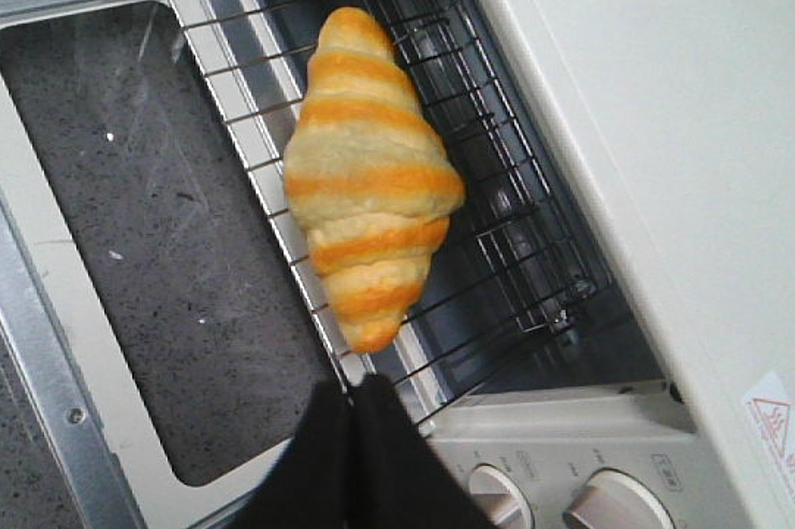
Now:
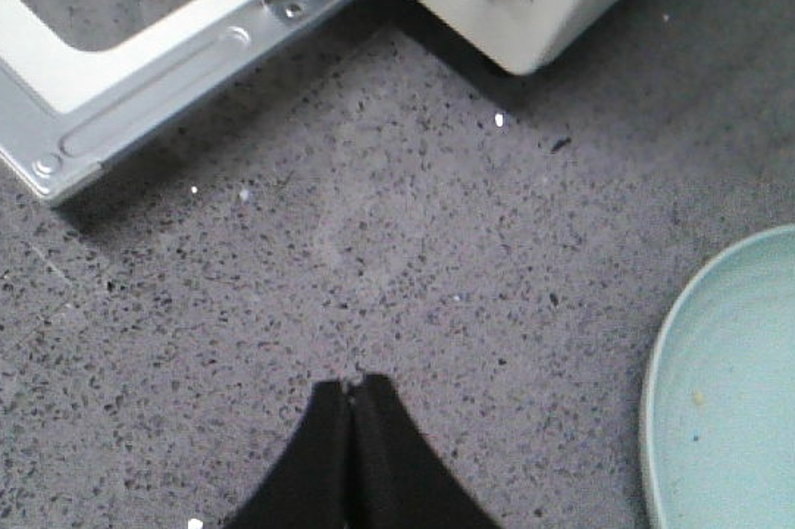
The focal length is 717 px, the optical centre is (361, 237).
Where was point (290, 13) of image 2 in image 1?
hidden
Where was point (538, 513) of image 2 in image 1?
out of view
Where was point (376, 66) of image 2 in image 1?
hidden
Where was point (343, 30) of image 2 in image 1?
hidden
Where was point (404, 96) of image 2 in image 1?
hidden
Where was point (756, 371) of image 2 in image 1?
out of view
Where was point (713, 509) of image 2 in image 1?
out of view
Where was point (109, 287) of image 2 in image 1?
out of view
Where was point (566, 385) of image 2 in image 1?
out of view
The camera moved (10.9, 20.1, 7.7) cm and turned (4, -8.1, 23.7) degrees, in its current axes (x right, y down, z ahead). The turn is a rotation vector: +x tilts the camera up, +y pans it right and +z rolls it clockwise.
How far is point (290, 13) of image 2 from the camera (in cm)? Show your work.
Same point in image 1: hidden, so can't triangulate
Estimated depth ≈ 25.1 cm
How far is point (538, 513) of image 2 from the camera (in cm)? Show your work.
Same point in image 1: out of view, so can't triangulate
Estimated depth ≈ 22.5 cm
